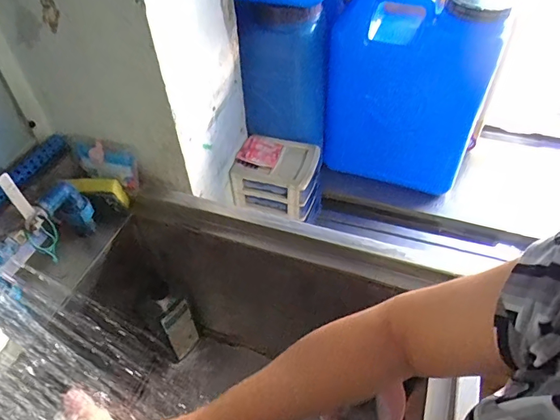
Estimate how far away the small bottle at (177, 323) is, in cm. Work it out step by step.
Edge pixels: (167, 294), (187, 355)
Real size ≈ 13.2 cm
Size in pixels = √((187 - 167)² + (355 - 294)²) = 64 px
Focal length ≈ 430 px
Distance = focal length · real size / size in pixels = 430 · 13.2 / 64 = 88.7 cm
